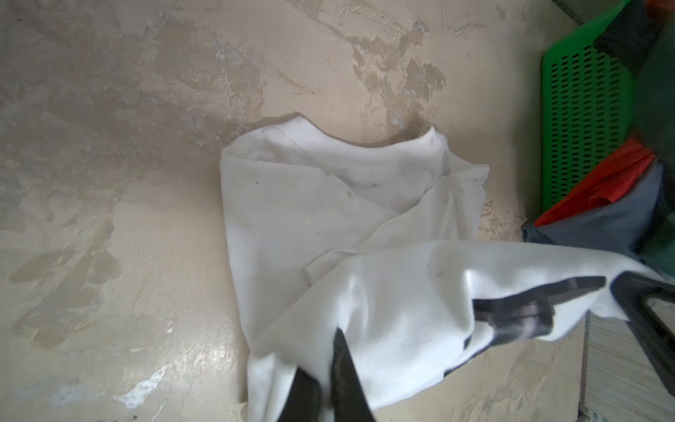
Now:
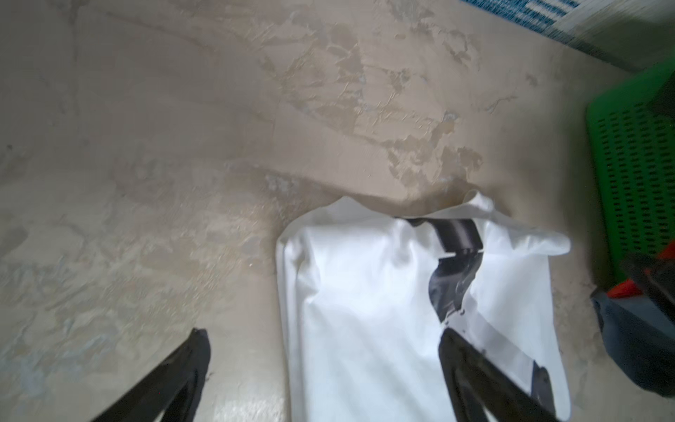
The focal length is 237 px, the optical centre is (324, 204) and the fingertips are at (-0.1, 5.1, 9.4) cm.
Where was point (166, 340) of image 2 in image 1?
[88, 205]
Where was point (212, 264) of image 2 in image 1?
[146, 130]
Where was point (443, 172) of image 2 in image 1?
[407, 84]
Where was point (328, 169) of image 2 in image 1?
[287, 51]
